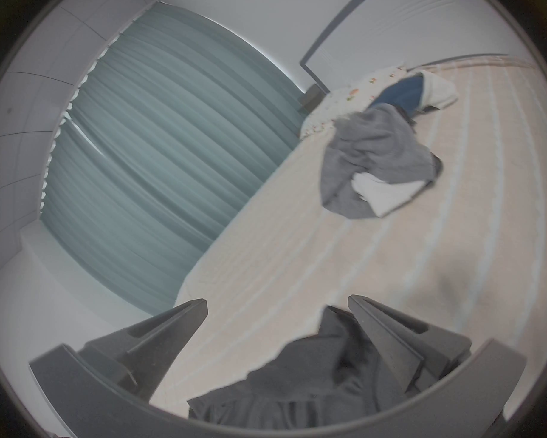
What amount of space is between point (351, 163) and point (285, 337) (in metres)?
0.333

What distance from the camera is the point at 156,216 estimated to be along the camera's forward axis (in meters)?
1.295

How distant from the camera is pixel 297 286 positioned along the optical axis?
27.4 cm

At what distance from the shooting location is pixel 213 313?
44.3 cm

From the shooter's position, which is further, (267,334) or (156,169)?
(156,169)

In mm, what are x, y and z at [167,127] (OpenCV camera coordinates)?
(-929, -811, 1074)

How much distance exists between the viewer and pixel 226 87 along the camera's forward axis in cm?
108.3

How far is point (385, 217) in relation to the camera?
22.1 centimetres

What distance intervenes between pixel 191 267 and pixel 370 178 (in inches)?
71.35

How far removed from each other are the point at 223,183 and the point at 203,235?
55.8cm

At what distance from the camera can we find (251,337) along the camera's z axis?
0.263 m

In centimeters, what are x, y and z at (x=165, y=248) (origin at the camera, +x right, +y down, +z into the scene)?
(-115.0, 31.3, 142.0)

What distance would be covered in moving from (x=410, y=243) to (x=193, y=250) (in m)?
1.712

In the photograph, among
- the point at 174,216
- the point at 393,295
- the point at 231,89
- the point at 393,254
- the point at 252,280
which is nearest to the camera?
the point at 393,295

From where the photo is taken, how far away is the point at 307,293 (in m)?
0.247

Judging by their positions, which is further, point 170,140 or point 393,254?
point 170,140

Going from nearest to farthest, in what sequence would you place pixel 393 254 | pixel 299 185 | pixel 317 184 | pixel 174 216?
1. pixel 393 254
2. pixel 317 184
3. pixel 299 185
4. pixel 174 216

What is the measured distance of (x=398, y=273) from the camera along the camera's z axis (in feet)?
0.512

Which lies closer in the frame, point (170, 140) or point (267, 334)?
point (267, 334)

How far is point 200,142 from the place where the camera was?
1194 mm

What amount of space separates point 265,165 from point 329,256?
4.151 feet

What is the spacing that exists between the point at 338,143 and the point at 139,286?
94.88 inches

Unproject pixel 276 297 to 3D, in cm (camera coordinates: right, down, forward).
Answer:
(0.6, 16.1, 29.4)
